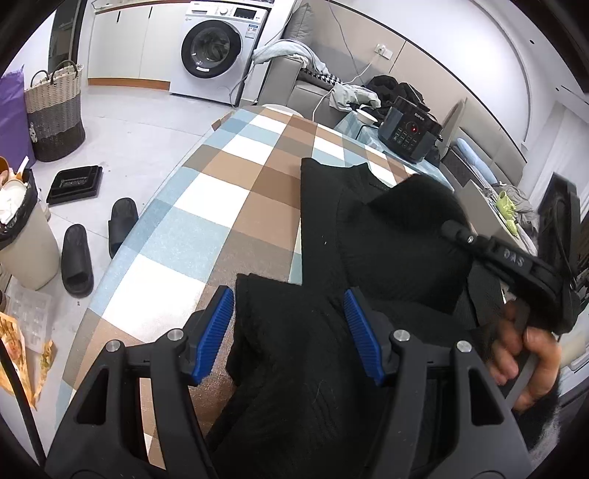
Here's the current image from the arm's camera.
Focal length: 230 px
**Question:** Find the checked table. Give the pixel, then the depth in m. Answer 'none' if you can't see it.
**Answer:** (221, 206), 0.26 m

**Question:** Which one is more in the foreground, the spot at (167, 167) or the spot at (147, 93)? Answer in a sentence.
**Answer:** In the comparison between the spot at (167, 167) and the spot at (147, 93), the closer to the camera is the spot at (167, 167).

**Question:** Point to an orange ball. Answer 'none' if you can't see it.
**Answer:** none

